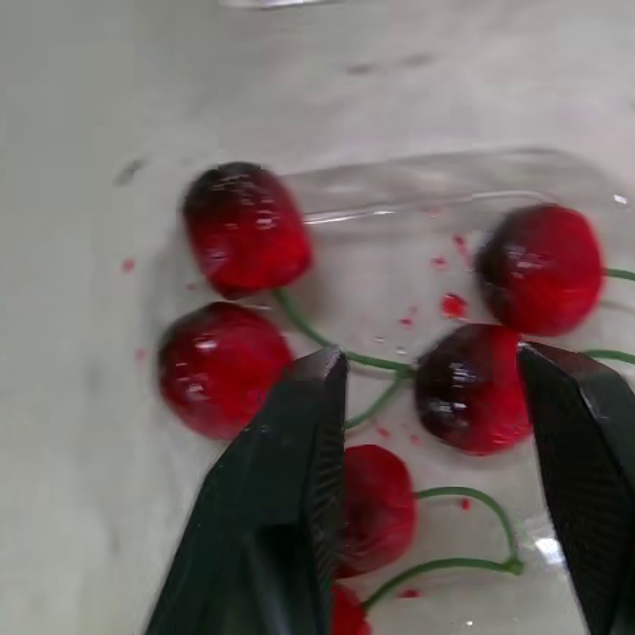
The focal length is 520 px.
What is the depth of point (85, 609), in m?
0.135
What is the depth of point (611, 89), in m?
0.139
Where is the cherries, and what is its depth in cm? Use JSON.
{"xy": [467, 390], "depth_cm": 11.8}
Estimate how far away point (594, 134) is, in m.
0.138
